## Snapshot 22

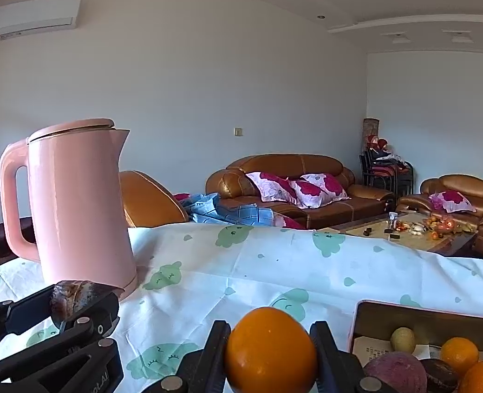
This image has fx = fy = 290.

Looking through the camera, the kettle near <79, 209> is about 30.1 cm away.
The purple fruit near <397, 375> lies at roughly 13.4 cm from the camera.
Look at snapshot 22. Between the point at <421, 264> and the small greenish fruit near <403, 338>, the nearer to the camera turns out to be the small greenish fruit near <403, 338>.
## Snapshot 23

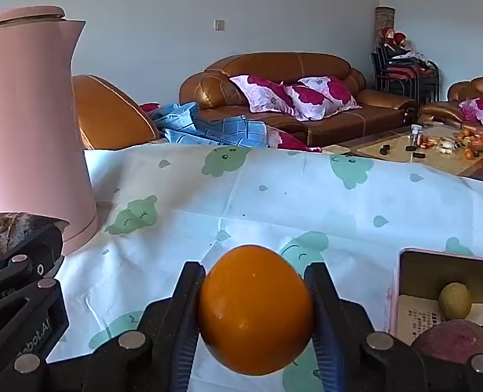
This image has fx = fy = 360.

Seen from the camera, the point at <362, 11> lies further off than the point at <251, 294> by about 370.1 cm.
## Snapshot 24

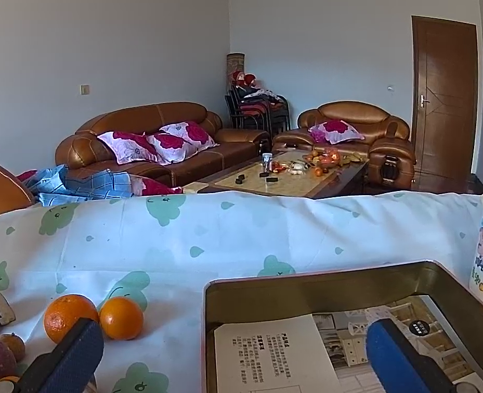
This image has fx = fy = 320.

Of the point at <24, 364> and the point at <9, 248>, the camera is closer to the point at <24, 364>.
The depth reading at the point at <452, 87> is 335.2 cm.
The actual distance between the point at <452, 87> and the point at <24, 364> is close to 459.9 cm.
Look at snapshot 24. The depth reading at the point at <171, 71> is 352.6 cm.
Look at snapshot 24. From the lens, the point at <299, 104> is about 432.1 cm away.
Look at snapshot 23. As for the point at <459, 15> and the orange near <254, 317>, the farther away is the point at <459, 15>.
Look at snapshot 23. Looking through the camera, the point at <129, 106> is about 127.8 cm away.
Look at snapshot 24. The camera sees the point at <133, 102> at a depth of 310.5 cm.
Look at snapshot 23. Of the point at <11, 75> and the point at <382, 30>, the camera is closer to the point at <11, 75>.
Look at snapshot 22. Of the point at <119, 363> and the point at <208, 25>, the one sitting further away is the point at <208, 25>.
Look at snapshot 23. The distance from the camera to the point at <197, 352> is 21.1 cm.
